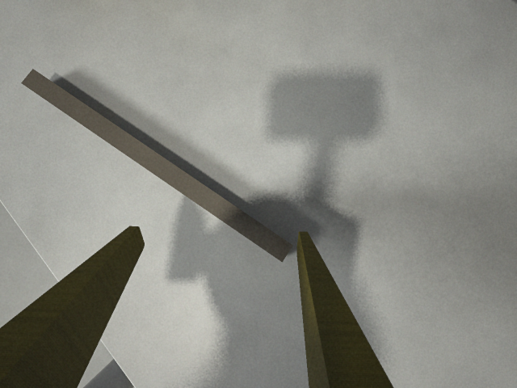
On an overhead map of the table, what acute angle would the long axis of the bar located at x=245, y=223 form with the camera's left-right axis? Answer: 34 degrees
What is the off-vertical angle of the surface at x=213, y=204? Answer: 90 degrees
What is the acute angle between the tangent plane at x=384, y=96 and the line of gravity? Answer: 90 degrees
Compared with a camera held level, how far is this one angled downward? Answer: 84 degrees
